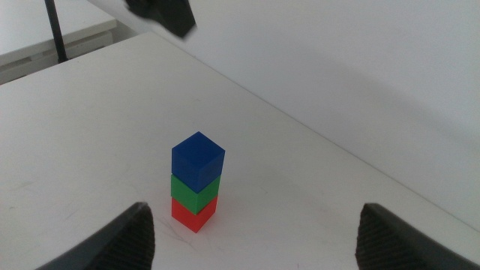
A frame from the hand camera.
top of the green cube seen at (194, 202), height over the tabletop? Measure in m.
0.099 metres.
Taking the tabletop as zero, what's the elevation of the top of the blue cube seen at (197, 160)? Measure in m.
0.155 metres.
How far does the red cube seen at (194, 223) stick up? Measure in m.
0.045 metres.
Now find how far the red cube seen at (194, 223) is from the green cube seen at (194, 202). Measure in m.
0.054 metres.
